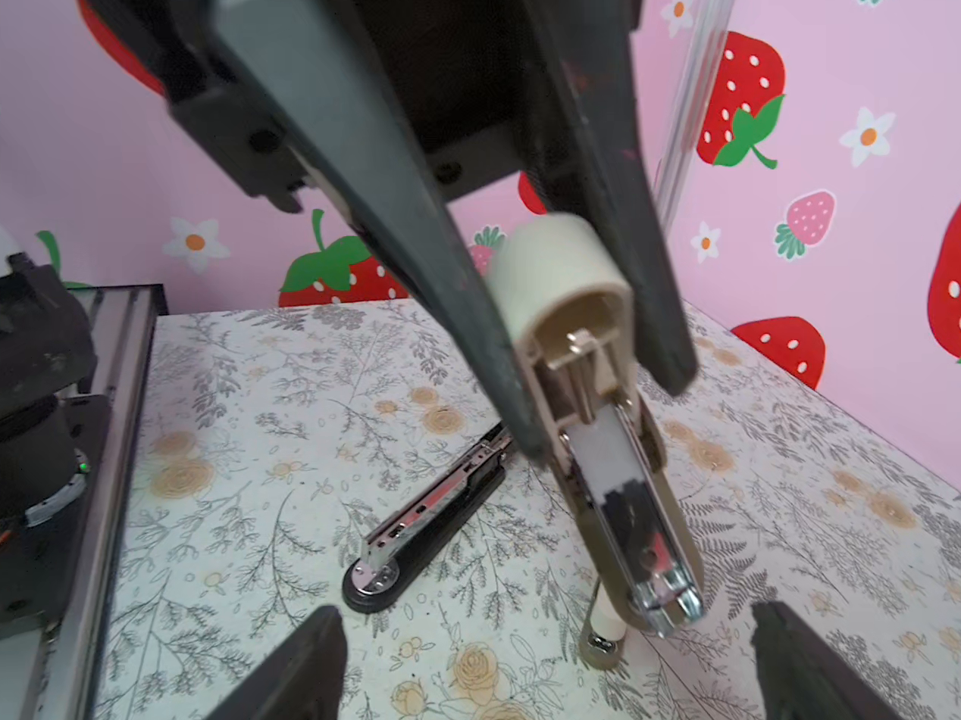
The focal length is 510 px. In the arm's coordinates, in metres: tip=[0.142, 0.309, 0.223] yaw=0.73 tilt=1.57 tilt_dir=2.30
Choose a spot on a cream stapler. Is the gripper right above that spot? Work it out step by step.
Cream stapler: pixel (567, 272)
Going straight down, the gripper lands: below the image
Error right in the image: about -0.007 m
Error up in the image: about 0.012 m
Image right, in the arm's axes = (cos(yaw), sin(yaw)) = (cos(0.73), sin(0.73)) = (0.745, 0.667)
Image up, in the arm's axes = (-sin(yaw), cos(yaw)) = (-0.667, 0.745)
Move = error right * image right + error up * image up = -0.007 * (0.745, 0.667) + 0.012 * (-0.667, 0.745) = (-0.013, 0.004) m
Goal = tip + move = (0.142, 0.309) + (-0.013, 0.004) = (0.129, 0.313) m
Length of the move = sqrt((-0.013)^2 + 0.004^2) = 0.014 m
Lined up (within 0.02 m)? 0.014 < 0.02, so yes
